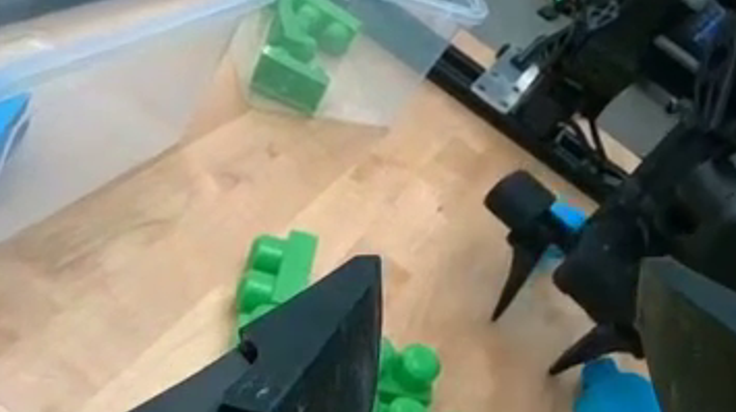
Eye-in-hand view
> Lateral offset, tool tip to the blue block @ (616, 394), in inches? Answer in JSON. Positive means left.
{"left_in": -4.6}
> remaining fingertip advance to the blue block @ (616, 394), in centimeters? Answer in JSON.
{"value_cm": 31.2}
